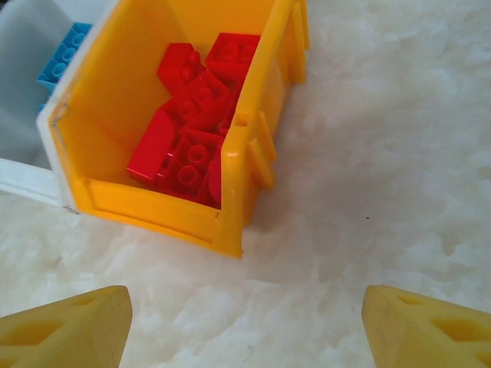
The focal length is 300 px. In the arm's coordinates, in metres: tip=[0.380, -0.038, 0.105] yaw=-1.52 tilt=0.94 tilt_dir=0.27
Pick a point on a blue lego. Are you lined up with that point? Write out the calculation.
Blue lego: pixel (58, 63)
Spot straight below the gripper: (290, 316)
Offset right in the picture ≈ -0.181 m
Offset up in the picture ≈ 0.202 m
Picture right, in the arm's axes = (cos(yaw), sin(yaw)) = (cos(-1.52), sin(-1.52)) = (0.051, -0.999)
Picture up, in the arm's axes = (-sin(yaw), cos(yaw)) = (0.999, 0.051)
Move = offset right * picture right + offset up * picture up = -0.181 * (0.051, -0.999) + 0.202 * (0.999, 0.051) = (0.193, 0.191) m
Goal = tip + move = (0.380, -0.038) + (0.193, 0.191) = (0.573, 0.153) m
Distance to move = sqrt(0.193^2 + 0.191^2) = 0.272 m
Lined up (within 0.02 m)? 0.272 >= 0.02, so no
